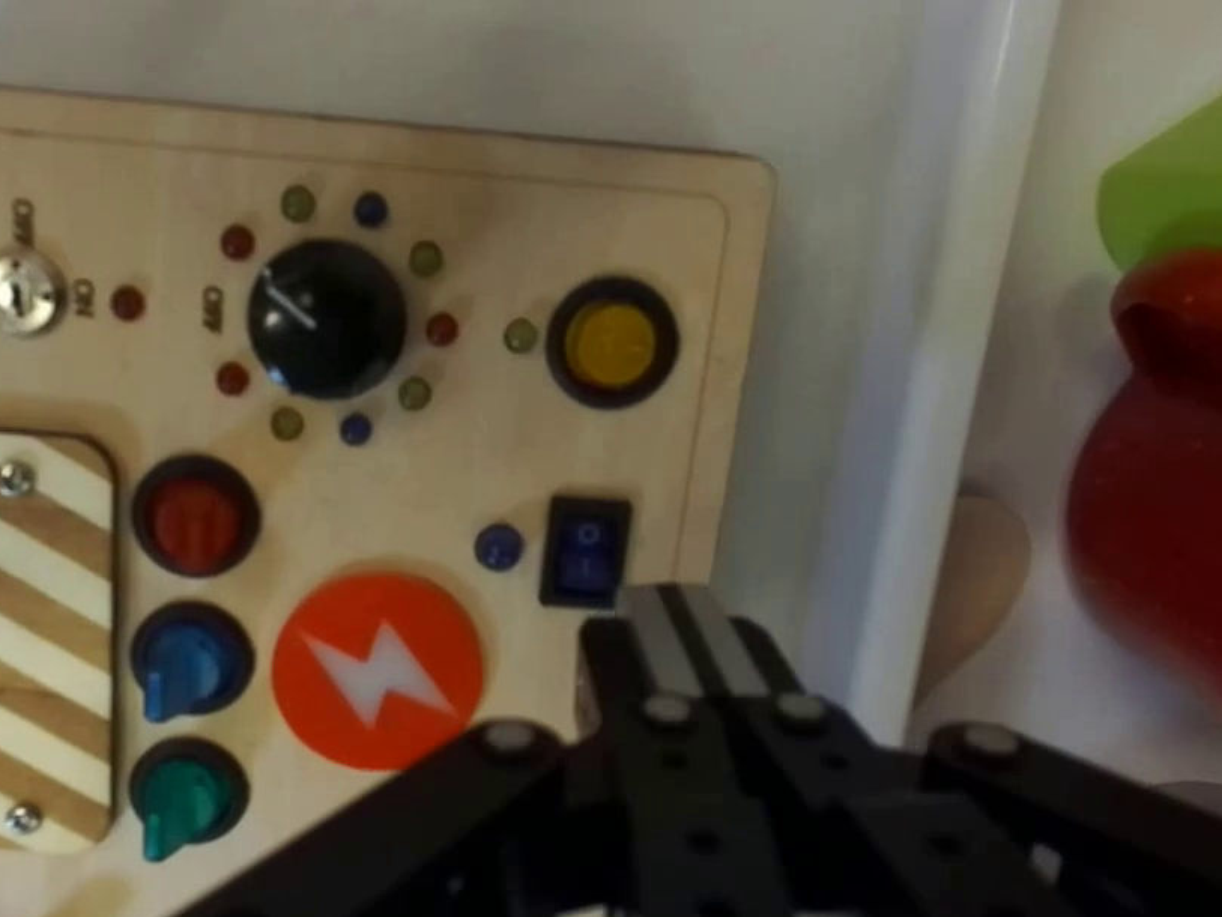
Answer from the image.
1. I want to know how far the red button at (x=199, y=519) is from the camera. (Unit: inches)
About 8 in.
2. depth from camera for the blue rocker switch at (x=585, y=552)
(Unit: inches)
About 8 in.
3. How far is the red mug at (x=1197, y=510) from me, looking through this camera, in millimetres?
About 195 mm.
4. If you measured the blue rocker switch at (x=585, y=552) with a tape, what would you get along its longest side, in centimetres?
About 2 cm.
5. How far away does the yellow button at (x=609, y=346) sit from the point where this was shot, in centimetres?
About 19 cm.
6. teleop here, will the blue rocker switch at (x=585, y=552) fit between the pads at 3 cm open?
Yes.
